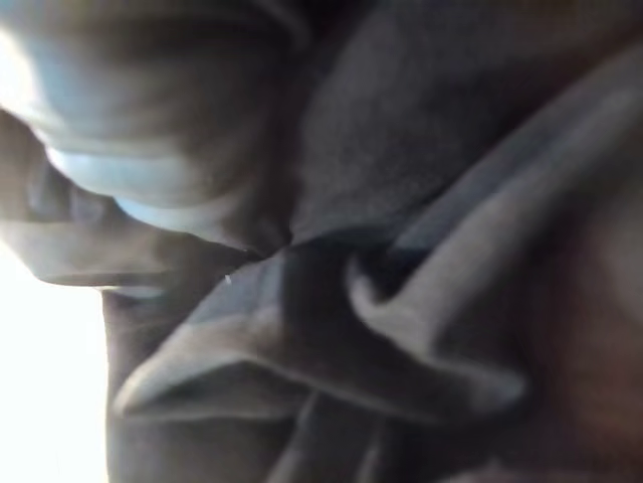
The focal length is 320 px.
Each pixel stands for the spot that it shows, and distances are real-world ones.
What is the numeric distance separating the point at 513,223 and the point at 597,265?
2.2 cm

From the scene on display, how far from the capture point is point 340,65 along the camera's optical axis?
78 mm

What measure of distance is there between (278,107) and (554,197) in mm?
71

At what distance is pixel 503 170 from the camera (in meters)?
0.080

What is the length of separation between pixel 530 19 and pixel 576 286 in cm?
6.4

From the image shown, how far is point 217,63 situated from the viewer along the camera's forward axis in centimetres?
6.4

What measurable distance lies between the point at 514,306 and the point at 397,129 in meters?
0.057

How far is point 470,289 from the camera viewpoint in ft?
0.274

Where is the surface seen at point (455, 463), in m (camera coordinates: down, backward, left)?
(0.049, -0.075, -0.036)

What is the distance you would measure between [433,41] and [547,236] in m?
0.056

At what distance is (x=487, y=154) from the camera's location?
84 mm

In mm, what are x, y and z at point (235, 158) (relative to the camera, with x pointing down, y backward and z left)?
(-24, -78, 17)

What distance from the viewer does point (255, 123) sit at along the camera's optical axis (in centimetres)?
7.6

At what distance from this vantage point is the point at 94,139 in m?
0.069

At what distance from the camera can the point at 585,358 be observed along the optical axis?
0.259ft

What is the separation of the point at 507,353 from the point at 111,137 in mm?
107

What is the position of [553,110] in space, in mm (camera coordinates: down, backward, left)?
(-35, -74, -58)

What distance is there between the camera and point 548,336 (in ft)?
0.273
